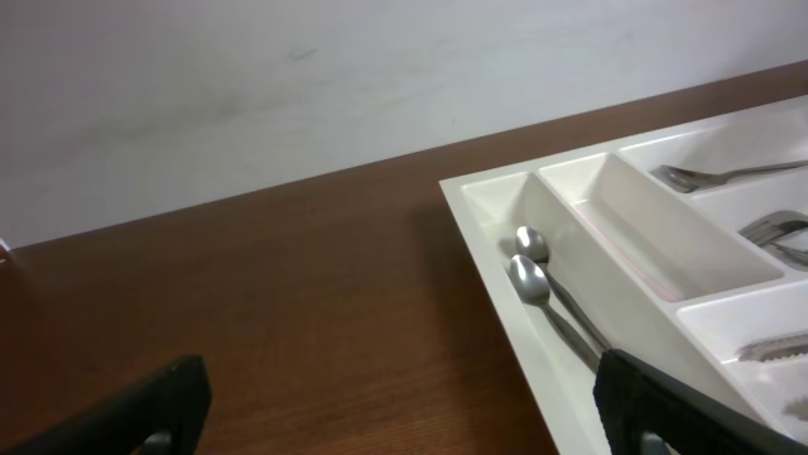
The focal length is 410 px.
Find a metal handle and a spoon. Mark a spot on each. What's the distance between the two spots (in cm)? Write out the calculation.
Metal handle: pixel (564, 297), depth ≈ 32.4 cm
Spoon: pixel (528, 277), depth ≈ 32.5 cm
Offset in the image plane ≈ 3.3 cm
Depth offset = 32.5 − 32.4 = 0.1 cm
Distance = √(offset in the image plane² + depth offset²) = √(3.3² + 0.1²) = 3.3 cm
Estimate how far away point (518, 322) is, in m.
0.253
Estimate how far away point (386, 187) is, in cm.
54.5
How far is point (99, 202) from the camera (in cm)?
60.4
